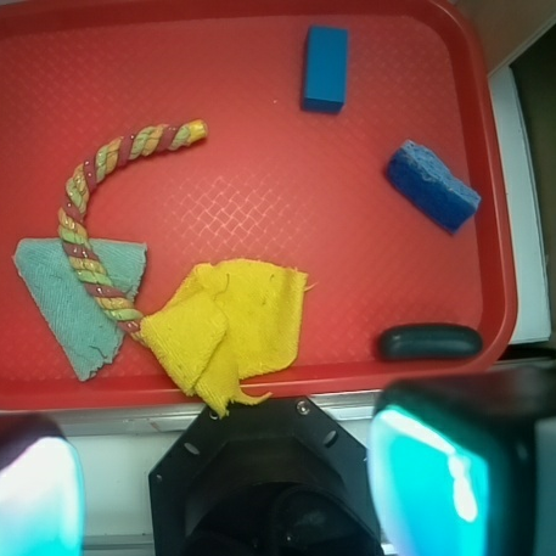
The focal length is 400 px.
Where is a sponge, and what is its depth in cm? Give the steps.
Pixel: (433, 186)
Endpoints: (396, 153), (467, 219)
Apparent size = sqrt((467 - 396)^2 + (219 - 153)^2) = 97 px
Real size ≈ 6.5 cm
Depth = focal length * real size / apparent size = 400 * 6.5 / 97 = 26.8 cm
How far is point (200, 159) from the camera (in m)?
0.275
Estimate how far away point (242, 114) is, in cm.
27.8
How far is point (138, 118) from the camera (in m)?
0.276
